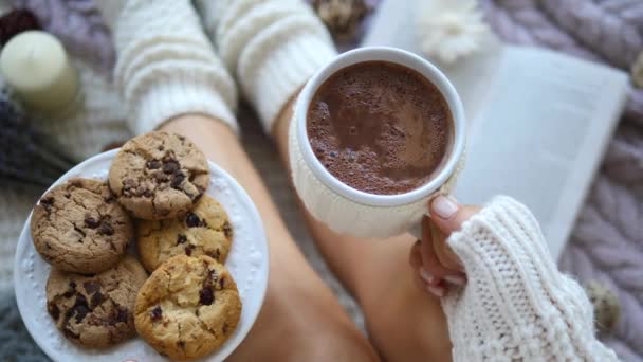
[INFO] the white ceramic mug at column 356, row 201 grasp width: 10 cm.
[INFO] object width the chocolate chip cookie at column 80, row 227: 6 cm.
